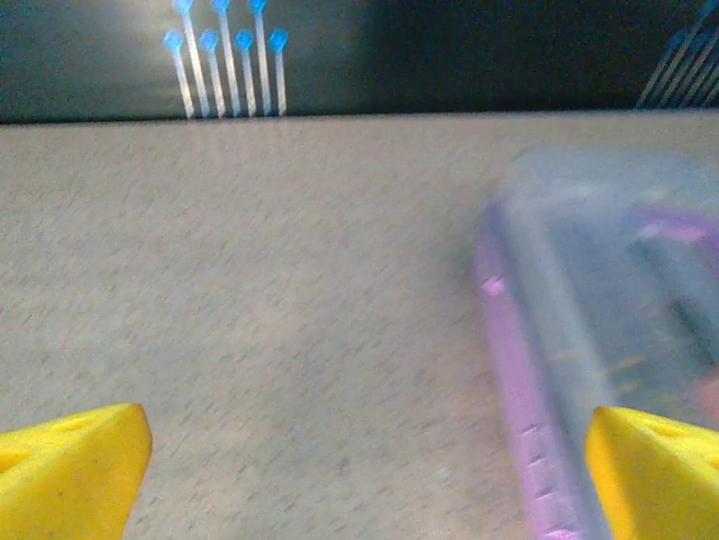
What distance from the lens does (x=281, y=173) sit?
1.520ft

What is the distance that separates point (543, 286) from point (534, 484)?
0.119 m

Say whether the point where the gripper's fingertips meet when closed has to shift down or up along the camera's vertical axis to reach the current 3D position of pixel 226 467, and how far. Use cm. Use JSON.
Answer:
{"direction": "down", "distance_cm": 9.0}

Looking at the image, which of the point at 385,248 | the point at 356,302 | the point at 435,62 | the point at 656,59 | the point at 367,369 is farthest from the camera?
the point at 656,59

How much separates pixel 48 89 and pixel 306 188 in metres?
0.313

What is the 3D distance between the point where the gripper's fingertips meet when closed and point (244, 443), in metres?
0.221

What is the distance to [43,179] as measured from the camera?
43.7 cm

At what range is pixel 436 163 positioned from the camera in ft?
1.614

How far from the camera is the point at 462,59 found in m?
0.529

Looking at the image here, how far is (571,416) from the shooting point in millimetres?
225

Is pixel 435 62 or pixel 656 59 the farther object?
pixel 656 59

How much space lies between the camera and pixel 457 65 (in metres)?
0.534

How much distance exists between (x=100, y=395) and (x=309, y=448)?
0.149 meters

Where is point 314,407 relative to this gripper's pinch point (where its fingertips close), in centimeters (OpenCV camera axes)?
(-3.3, 6.1, 21.0)

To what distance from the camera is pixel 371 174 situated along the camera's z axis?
47.1cm

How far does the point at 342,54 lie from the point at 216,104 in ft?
0.528

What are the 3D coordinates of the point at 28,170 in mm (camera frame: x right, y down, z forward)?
(-340, -101, 444)

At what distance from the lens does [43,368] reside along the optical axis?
308mm

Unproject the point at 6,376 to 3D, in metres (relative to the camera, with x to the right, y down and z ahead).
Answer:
(-0.247, 0.075, 0.302)

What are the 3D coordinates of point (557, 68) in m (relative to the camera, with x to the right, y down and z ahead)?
(0.254, -0.258, 0.556)

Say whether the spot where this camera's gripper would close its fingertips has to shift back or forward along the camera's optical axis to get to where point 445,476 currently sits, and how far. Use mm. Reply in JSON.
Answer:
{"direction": "forward", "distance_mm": 185}

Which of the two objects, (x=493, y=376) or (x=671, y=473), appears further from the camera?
(x=493, y=376)

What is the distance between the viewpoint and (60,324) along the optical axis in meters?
0.331

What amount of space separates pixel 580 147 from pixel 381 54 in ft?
0.873

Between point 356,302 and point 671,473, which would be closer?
point 671,473

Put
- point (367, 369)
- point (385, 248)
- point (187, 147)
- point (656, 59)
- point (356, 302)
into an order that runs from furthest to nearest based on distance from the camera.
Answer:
point (656, 59)
point (187, 147)
point (385, 248)
point (356, 302)
point (367, 369)

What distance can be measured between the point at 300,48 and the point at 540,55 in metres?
0.297
